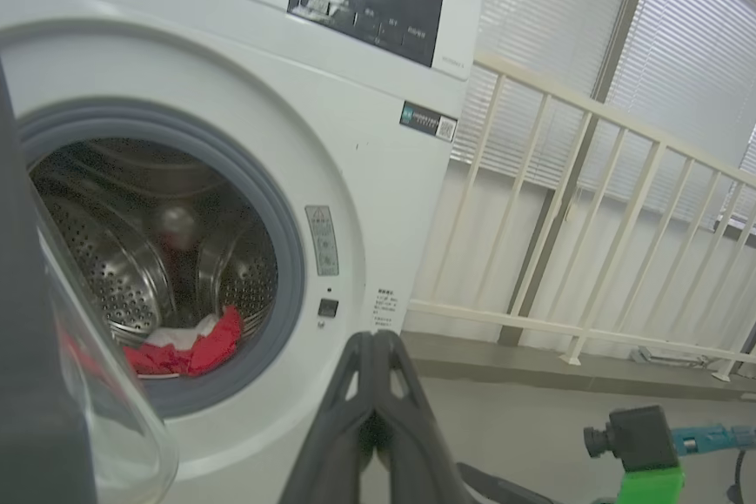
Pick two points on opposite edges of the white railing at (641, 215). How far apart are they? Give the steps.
True span ~ 83.2 cm
Endpoints: (600, 341), (669, 134)
Span in pixels = sqrt((669 - 600)**2 + (341 - 134)**2) = 218 px
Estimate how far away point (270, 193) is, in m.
0.439
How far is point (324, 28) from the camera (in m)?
0.394
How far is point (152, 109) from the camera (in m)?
0.383
